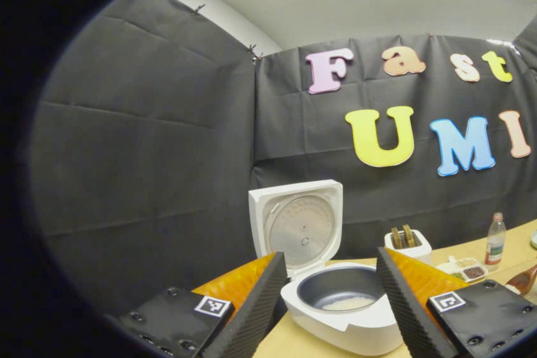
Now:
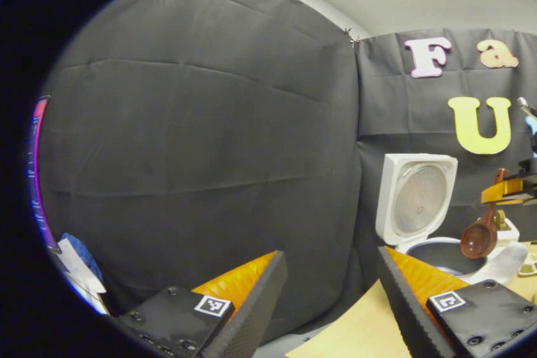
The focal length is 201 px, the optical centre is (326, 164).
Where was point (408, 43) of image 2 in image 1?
[309, 58]
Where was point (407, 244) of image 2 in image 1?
[301, 276]
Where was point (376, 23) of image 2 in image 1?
[288, 39]
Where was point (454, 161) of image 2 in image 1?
[338, 185]
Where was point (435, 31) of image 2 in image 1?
[340, 43]
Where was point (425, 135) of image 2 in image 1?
[322, 153]
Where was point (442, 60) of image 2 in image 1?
[342, 72]
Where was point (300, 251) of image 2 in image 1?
hidden
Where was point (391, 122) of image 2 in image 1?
[286, 143]
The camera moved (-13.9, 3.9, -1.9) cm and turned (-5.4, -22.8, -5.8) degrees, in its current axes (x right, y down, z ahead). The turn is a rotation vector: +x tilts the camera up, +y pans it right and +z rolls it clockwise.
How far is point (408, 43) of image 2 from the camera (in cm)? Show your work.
Same point in image 1: (309, 58)
Lens distortion: too large to triangulate
Depth: about 102.8 cm
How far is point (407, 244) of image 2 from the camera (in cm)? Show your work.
Same point in image 1: (301, 276)
Lens distortion: too large to triangulate
Depth: about 51.4 cm
